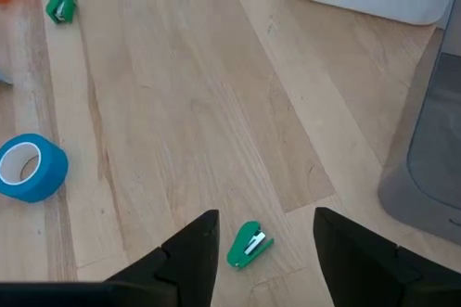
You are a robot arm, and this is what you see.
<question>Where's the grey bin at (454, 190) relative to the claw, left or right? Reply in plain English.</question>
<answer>To reach the grey bin at (454, 190), the hand has to go right.</answer>
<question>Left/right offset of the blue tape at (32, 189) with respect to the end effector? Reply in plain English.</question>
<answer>The side offset from the fingertips to the blue tape at (32, 189) works out to 7.7 inches to the left.</answer>
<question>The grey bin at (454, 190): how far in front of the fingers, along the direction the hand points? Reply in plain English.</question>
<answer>The axial distance from the jaws to the grey bin at (454, 190) is 5.1 inches.</answer>
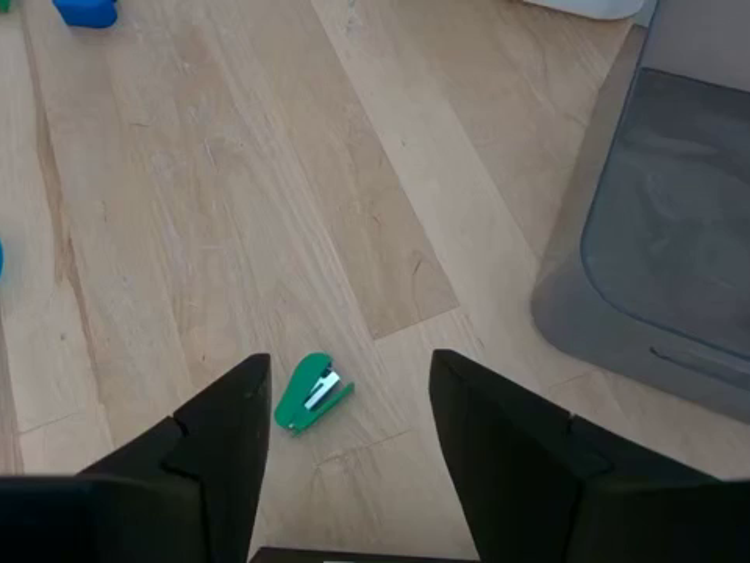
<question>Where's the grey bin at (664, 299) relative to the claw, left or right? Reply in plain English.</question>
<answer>To reach the grey bin at (664, 299), the hand has to go right.</answer>
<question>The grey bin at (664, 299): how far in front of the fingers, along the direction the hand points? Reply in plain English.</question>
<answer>The axial distance from the jaws to the grey bin at (664, 299) is 5.2 inches.</answer>
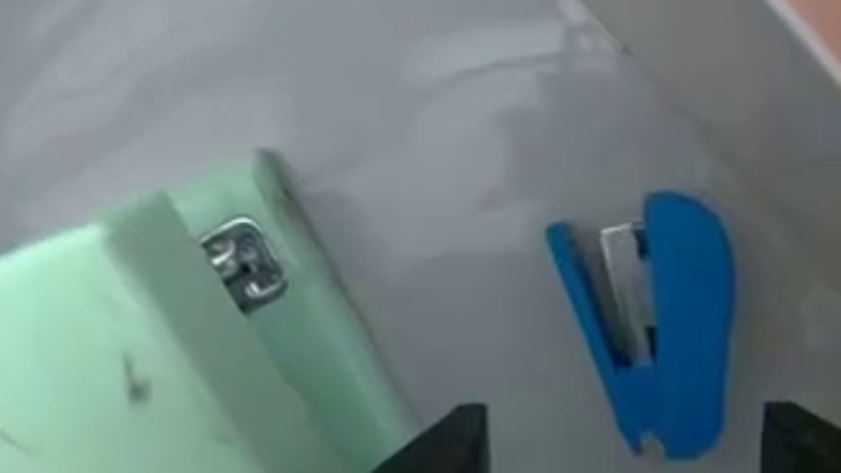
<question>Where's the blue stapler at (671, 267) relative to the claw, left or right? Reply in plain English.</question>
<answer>To reach the blue stapler at (671, 267), the hand has to go right.</answer>
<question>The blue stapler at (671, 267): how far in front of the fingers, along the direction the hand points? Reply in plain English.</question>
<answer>The axial distance from the jaws to the blue stapler at (671, 267) is 1.2 inches.</answer>
